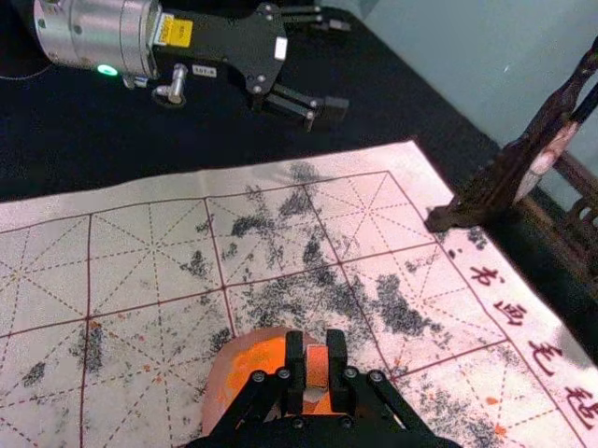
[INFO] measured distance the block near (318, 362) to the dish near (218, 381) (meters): 0.103
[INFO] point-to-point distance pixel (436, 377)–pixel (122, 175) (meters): 0.325
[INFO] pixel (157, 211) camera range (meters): 0.331
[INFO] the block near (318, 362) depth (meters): 0.155
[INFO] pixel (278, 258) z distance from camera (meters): 0.311
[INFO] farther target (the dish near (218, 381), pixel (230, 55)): pixel (230, 55)
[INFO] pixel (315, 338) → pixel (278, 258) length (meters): 0.075
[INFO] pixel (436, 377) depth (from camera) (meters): 0.255
